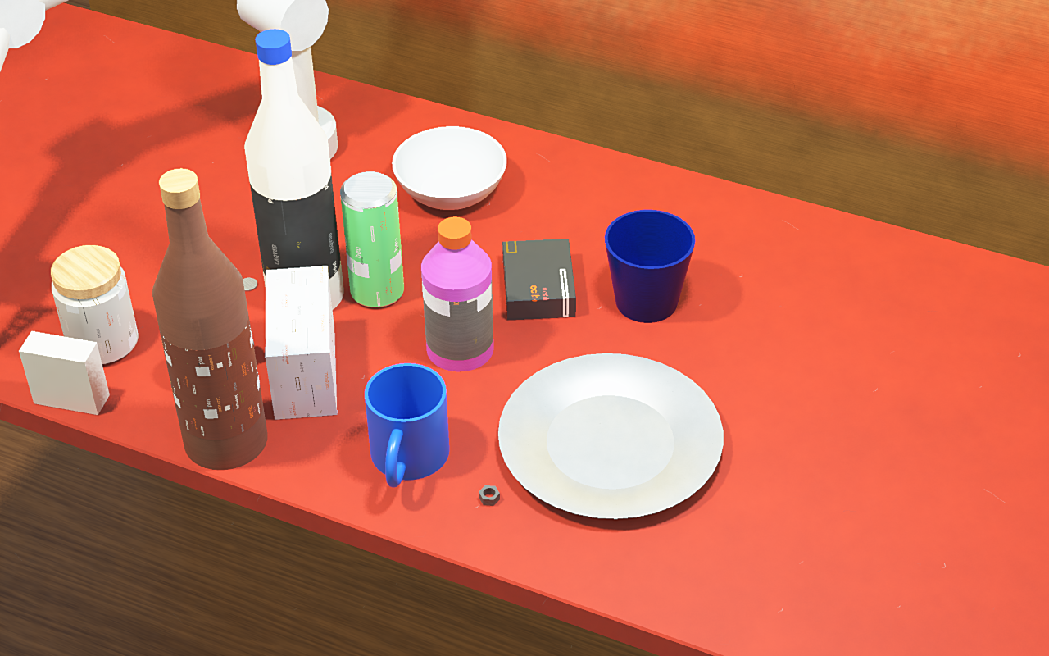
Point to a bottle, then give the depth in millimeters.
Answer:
(291, 172), 1603 millimeters

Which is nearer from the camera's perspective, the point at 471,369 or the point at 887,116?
the point at 471,369

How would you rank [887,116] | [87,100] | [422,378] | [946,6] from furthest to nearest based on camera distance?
[87,100], [887,116], [946,6], [422,378]

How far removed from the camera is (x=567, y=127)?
2047mm

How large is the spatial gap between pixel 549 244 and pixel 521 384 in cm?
18.7

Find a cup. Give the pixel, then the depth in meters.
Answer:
(648,248), 1.737 meters

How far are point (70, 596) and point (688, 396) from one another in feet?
4.091

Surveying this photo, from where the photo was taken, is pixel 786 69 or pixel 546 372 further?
pixel 786 69

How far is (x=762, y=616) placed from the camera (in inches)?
57.64

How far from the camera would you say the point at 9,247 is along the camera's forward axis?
1809 mm

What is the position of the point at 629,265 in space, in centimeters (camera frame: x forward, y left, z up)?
(165.8, -9.8, 5.9)

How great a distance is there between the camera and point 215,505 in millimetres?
2653

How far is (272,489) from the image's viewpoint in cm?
156.9

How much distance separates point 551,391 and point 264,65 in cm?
39.3

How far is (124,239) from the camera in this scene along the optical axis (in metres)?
1.816

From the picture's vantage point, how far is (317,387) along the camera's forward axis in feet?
5.271

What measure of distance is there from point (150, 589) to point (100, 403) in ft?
3.160

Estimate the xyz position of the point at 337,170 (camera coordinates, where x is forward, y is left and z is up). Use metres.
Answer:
(1.895, 0.200, 0.169)

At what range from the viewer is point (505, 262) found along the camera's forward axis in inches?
68.69
